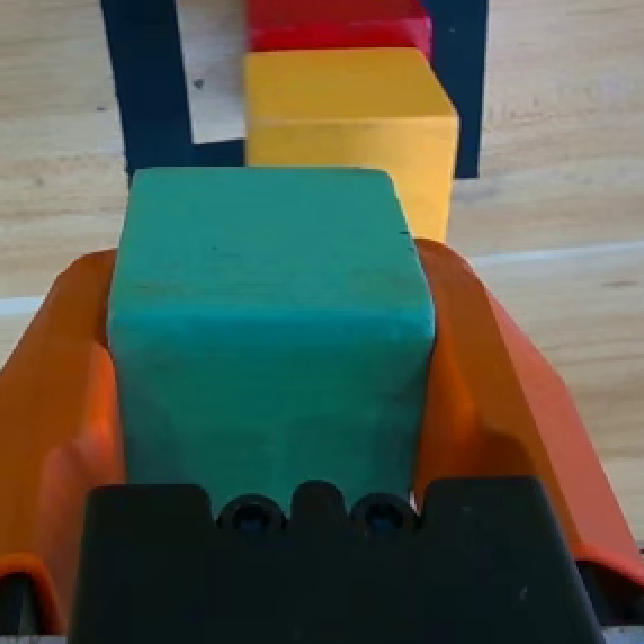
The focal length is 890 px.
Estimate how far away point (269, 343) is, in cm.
11.1
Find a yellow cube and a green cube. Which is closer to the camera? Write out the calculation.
Yellow cube: at (352, 133), depth ≈ 16.6 cm
Green cube: at (266, 325), depth ≈ 11.0 cm
Depths: 11.0 < 16.6
Closer to the camera: green cube
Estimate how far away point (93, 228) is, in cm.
26.8
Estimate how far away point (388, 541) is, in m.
0.07
